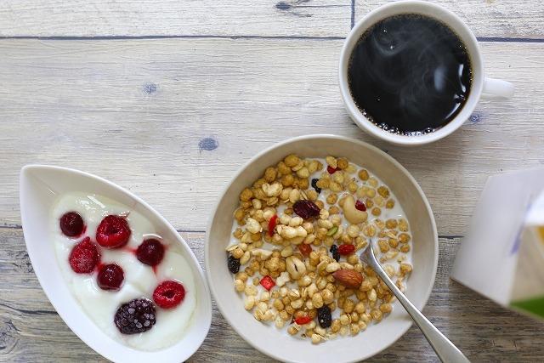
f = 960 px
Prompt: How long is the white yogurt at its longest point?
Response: 11.9 centimetres

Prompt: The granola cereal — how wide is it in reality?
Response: 11.7 centimetres

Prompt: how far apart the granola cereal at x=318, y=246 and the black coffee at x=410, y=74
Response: 12.5 centimetres

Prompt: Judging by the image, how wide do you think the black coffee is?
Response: 7.4 centimetres

